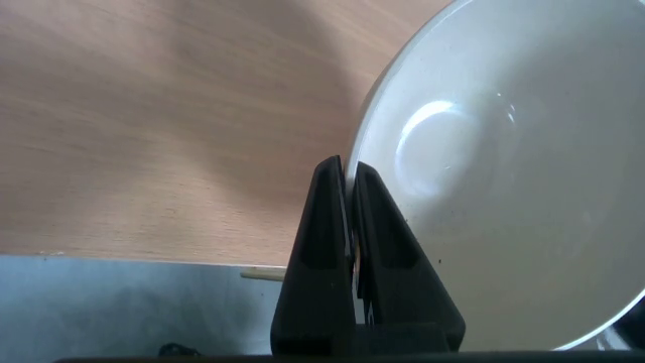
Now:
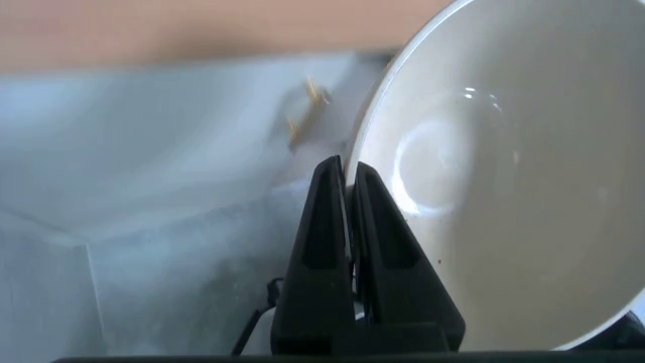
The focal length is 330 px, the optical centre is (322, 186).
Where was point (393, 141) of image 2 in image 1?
moved
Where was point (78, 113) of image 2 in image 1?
out of view
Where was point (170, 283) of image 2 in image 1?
[43, 313]
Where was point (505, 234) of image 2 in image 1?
out of view
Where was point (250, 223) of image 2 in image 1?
[169, 270]
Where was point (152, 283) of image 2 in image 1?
[20, 308]
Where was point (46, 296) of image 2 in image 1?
out of view
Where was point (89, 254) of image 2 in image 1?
out of view
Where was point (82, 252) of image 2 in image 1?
out of view
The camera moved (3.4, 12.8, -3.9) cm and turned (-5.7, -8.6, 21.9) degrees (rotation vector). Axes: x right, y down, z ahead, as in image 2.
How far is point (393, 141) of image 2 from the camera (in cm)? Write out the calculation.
Match in image 1: it moved, so can't triangulate
Depth ~ 15.1 cm
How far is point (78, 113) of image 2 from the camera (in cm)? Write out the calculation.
Match in image 1: out of view, so can't triangulate
Depth ~ 21.6 cm
